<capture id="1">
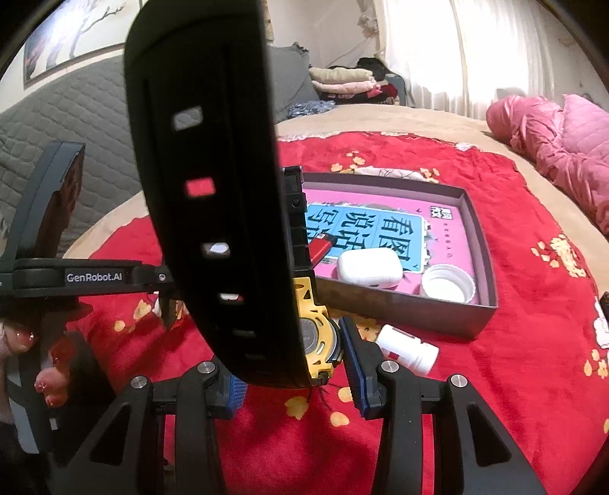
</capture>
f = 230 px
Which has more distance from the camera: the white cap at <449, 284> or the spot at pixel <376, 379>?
The white cap at <449, 284> is further away.
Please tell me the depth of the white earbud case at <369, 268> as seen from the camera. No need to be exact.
195 mm from the camera.
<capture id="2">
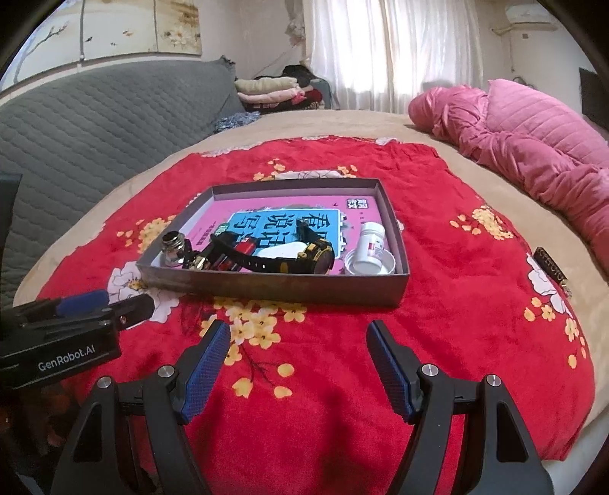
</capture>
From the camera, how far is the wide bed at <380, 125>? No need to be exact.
Close to 931 mm.
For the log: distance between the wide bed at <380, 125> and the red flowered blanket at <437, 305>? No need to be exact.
Roughly 1036 mm.
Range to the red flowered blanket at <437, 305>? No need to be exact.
Around 192 mm.
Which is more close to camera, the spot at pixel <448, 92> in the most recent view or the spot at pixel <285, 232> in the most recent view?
That's the spot at pixel <285, 232> in the most recent view.
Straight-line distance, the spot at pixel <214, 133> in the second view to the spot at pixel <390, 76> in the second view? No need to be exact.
Estimated: 2066 mm.
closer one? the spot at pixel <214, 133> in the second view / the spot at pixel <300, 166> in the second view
The spot at pixel <300, 166> in the second view, it seems.
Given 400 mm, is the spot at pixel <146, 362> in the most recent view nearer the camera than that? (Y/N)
Y
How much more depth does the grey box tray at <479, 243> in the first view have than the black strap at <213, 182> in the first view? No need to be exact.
Depth difference is 157 mm.
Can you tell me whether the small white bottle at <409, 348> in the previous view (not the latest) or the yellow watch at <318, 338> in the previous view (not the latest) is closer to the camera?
I'd say the yellow watch.
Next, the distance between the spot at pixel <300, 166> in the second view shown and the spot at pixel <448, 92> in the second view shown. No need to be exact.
Looks like 803 mm.
